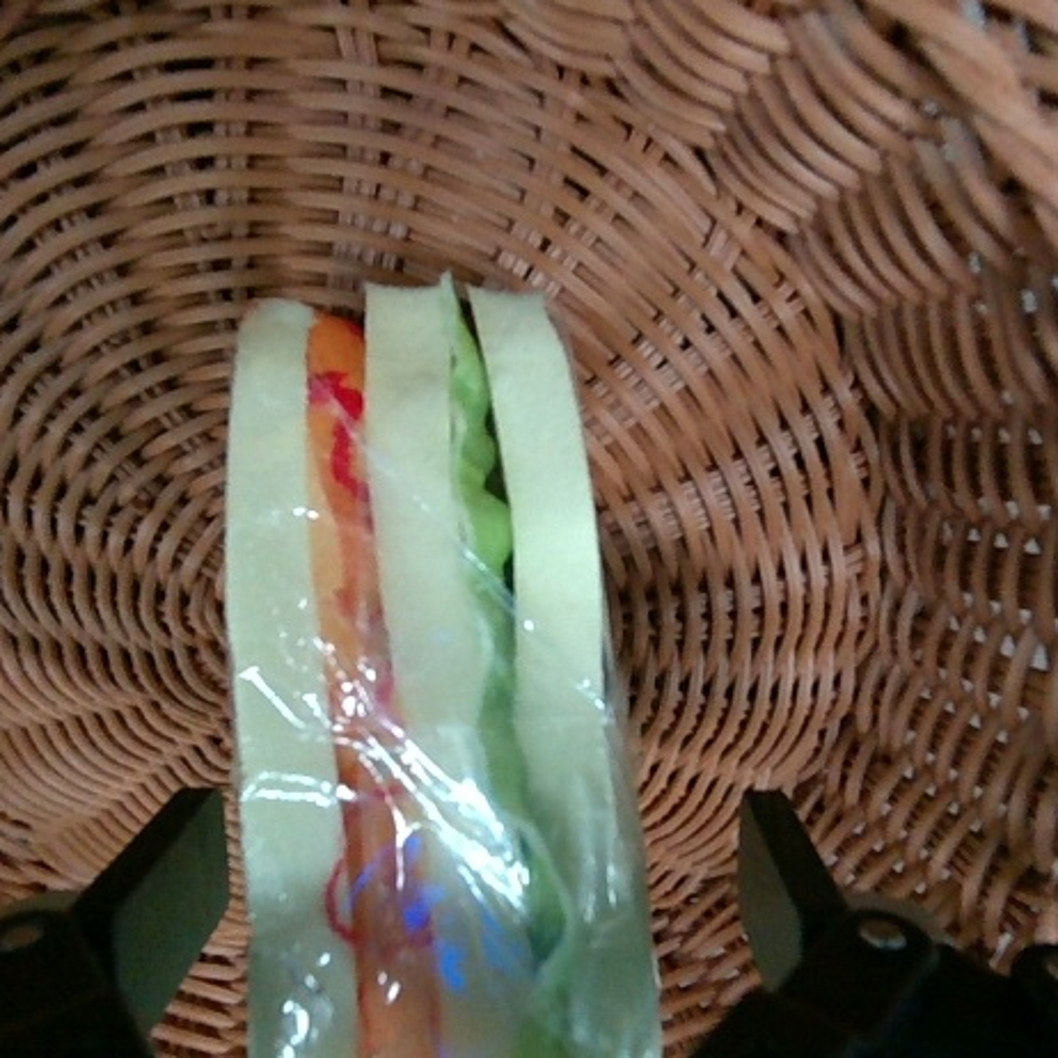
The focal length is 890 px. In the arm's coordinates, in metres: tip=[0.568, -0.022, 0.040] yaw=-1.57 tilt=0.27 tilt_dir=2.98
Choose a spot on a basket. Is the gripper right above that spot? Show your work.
Basket: pixel (853, 220)
Where the gripper would land: (502, 719)
Gap right in the image ≈ 0.056 m
Gap up in the image ≈ 0.101 m
Image right, in the arm's axes = (cos(yaw), sin(yaw)) = (cos(-1.57), sin(-1.57)) = (0.001, -1.000)
Image up, in the arm's axes = (-sin(yaw), cos(yaw)) = (1.000, 0.001)
Move = gap right × image right + gap up × image up = 0.056 × (0.001, -1.000) + 0.101 × (1.000, 0.001) = (0.101, -0.056) m
Target = tip + move = (0.568, -0.022) + (0.101, -0.056) = (0.669, -0.078) m
Length of the move = √(0.101² + (-0.056)²) = 0.115 m
Lined up (within 0.02 m)? 0.115 ≥ 0.02, so no
